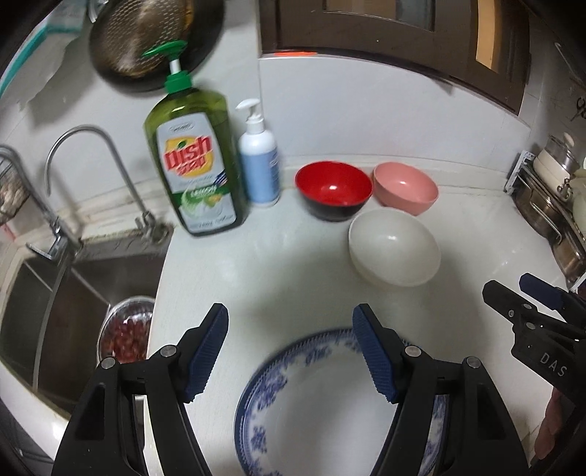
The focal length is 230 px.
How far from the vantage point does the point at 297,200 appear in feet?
1.301

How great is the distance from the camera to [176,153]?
0.739 feet

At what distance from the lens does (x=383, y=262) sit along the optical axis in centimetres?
30.6

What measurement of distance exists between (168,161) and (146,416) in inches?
12.29

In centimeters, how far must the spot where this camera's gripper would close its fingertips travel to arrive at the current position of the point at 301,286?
15.7

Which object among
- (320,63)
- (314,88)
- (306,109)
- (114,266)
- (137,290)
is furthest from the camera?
(137,290)

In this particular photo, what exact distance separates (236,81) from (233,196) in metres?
0.184

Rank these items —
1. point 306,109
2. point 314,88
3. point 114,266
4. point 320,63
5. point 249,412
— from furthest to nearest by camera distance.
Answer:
point 114,266 → point 306,109 → point 314,88 → point 320,63 → point 249,412

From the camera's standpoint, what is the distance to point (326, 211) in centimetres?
31.3

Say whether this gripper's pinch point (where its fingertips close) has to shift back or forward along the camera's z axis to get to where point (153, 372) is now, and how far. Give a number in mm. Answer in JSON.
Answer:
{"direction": "back", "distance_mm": 71}

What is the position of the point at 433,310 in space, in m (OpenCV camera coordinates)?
(0.194, 0.083, 0.252)

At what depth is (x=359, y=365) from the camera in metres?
0.209

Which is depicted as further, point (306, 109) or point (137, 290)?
point (137, 290)

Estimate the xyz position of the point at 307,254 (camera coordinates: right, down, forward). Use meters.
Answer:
(0.025, 0.008, 0.319)

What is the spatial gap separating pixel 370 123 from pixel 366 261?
249 millimetres

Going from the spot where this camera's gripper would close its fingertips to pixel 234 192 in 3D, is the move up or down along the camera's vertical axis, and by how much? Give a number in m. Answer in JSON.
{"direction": "up", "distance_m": 0.116}

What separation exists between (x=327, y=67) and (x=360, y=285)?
1.085 feet

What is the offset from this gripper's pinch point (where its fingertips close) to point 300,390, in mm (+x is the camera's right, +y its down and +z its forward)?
(11, 106, 63)

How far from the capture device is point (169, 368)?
2.51 inches

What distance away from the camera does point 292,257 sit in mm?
317

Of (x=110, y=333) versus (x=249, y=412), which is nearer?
(x=249, y=412)

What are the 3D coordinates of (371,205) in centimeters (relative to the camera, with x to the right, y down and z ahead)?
(14.8, -8.0, 38.7)

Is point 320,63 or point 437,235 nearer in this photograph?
point 320,63

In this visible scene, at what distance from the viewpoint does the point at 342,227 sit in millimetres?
352

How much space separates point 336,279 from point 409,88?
35.6 centimetres

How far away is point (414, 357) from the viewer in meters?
0.068

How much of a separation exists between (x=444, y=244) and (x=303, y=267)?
0.253 meters
